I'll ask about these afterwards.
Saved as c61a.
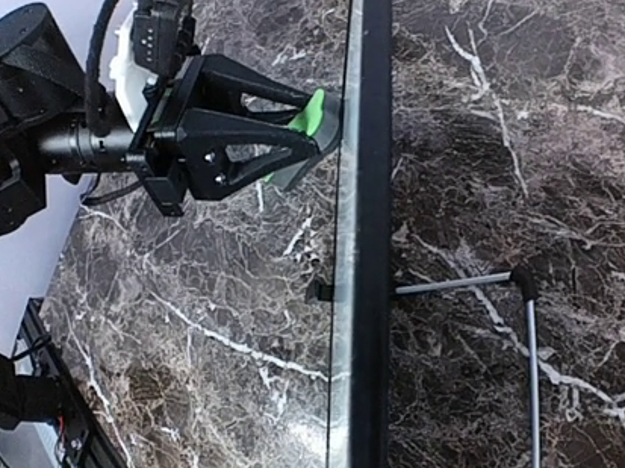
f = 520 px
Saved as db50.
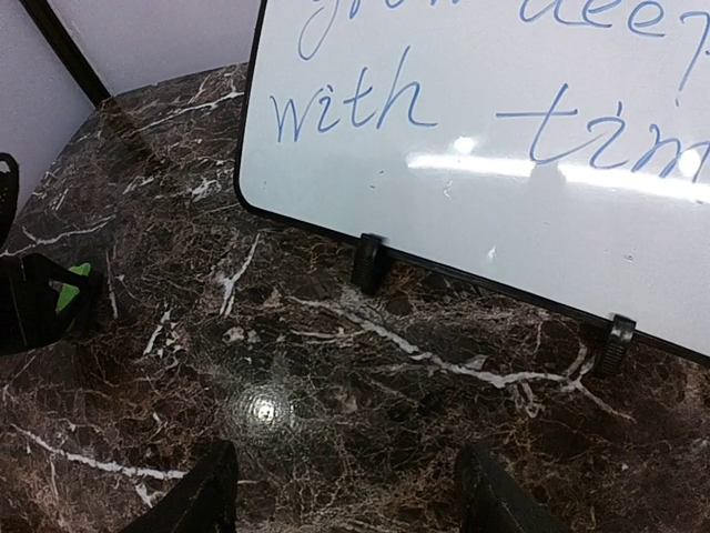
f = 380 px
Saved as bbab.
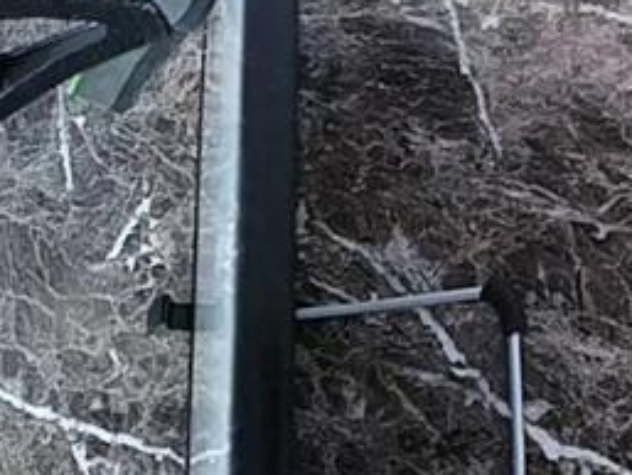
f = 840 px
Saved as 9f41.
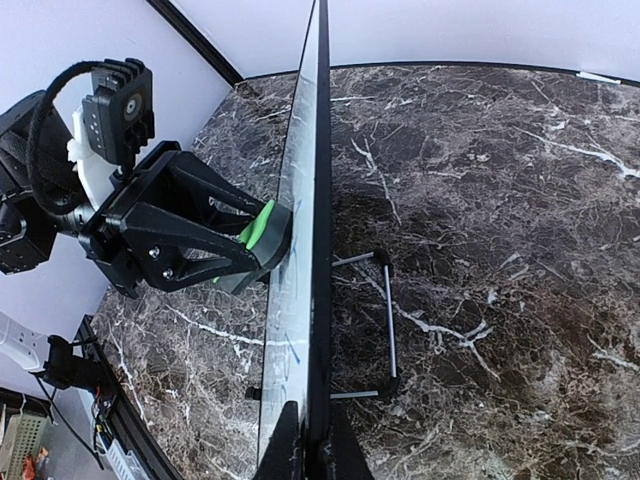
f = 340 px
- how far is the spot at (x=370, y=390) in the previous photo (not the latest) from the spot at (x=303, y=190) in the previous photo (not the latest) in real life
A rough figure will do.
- Around 97 millimeters.
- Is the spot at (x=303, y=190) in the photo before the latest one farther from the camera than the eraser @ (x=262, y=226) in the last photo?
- Yes.
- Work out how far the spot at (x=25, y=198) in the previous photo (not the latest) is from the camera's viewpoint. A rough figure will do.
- Around 471 millimeters.
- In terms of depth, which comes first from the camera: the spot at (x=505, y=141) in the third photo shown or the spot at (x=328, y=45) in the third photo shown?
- The spot at (x=505, y=141) in the third photo shown.
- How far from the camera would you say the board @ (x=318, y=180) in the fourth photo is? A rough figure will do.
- Around 113 millimeters.
